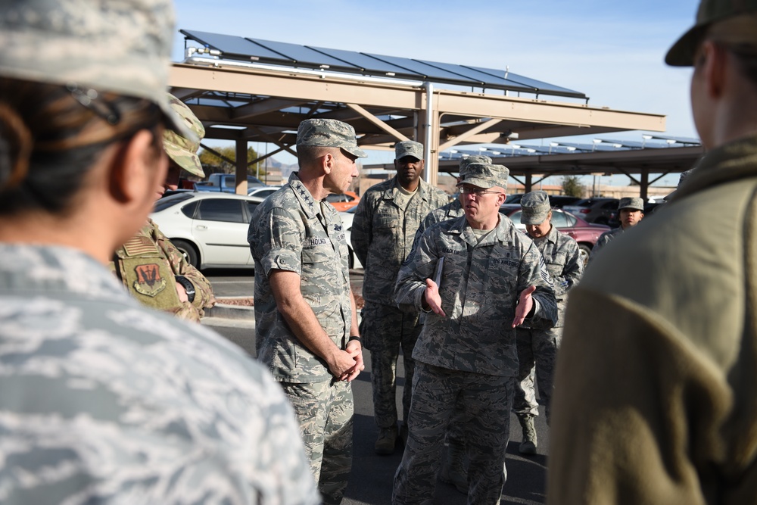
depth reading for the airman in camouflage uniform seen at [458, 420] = 15.6 ft
